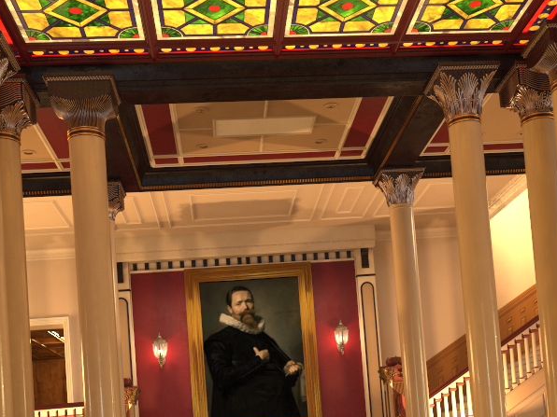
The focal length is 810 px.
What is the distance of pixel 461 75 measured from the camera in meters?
8.91

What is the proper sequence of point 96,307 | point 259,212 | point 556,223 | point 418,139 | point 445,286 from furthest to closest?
point 445,286
point 259,212
point 418,139
point 556,223
point 96,307

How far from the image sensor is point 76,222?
8.36 m

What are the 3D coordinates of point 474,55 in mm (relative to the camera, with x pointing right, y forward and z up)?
(2113, 9313, 1632)

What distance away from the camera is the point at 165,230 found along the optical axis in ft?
52.3

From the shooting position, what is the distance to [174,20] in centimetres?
835

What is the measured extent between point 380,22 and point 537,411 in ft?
23.4

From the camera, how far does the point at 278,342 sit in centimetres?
1616

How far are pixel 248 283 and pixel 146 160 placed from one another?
5256 mm

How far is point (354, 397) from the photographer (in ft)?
52.3

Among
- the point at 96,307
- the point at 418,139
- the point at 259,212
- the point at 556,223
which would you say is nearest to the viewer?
the point at 96,307

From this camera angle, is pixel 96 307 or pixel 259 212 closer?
pixel 96 307

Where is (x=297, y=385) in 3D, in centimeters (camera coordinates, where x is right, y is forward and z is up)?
(40, 1593, -349)

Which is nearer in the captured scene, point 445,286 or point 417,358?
point 417,358

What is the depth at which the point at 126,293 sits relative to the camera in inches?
636

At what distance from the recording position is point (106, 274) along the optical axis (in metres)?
8.23

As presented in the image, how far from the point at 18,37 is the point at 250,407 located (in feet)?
30.6

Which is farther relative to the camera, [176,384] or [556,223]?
[176,384]

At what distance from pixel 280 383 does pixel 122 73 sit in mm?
8579

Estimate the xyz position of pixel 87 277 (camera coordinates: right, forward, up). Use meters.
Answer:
(-1.87, 8.16, -0.69)

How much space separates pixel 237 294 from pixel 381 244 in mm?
3197

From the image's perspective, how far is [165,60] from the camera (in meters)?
8.99

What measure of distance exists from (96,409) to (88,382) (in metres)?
0.28
